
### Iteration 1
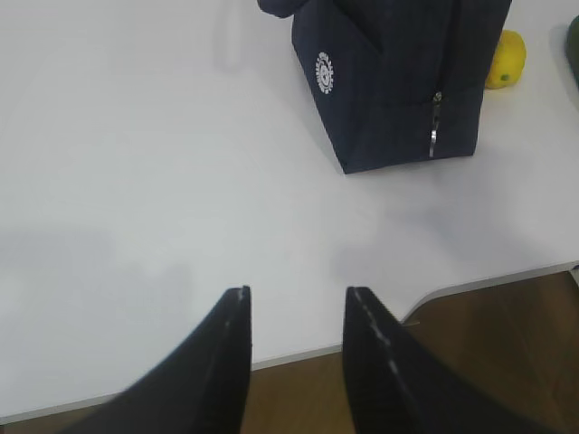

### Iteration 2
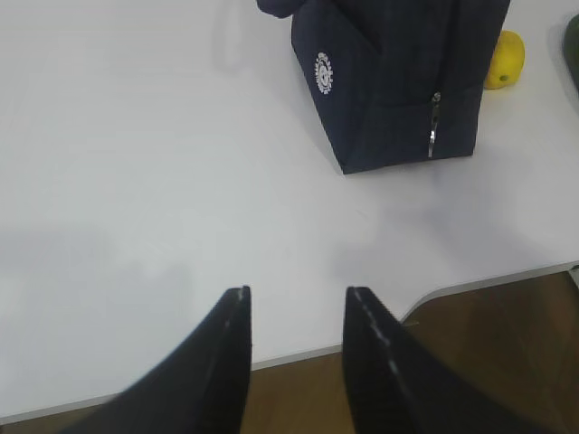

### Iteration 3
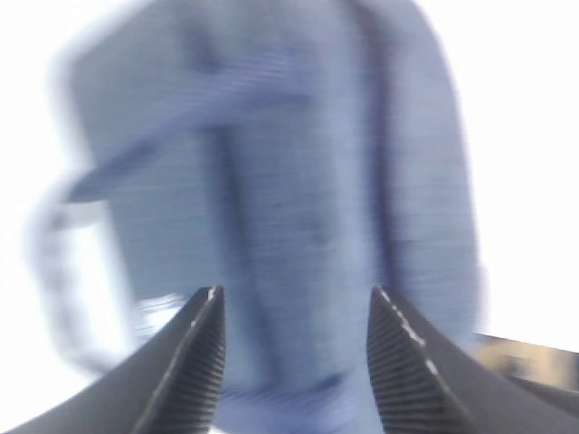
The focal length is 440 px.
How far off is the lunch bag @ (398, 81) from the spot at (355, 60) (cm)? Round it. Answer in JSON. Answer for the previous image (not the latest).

{"result_cm": 4}

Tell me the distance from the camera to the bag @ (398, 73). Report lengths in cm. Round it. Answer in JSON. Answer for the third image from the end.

{"result_cm": 32}

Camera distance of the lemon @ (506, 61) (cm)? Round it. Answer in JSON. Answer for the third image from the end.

{"result_cm": 45}

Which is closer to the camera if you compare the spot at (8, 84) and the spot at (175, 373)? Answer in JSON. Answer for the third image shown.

{"result": "spot at (175, 373)"}

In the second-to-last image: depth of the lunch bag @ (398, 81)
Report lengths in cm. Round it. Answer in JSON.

{"result_cm": 33}

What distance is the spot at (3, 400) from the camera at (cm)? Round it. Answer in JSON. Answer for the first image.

{"result_cm": 32}

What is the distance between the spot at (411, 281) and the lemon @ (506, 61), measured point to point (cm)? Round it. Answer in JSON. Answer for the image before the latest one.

{"result_cm": 25}

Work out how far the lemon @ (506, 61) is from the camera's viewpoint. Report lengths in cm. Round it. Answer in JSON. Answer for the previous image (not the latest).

{"result_cm": 45}

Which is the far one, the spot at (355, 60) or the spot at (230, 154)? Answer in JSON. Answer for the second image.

{"result": "spot at (230, 154)"}

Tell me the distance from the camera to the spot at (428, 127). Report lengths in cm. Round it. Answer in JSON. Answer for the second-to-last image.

{"result_cm": 37}

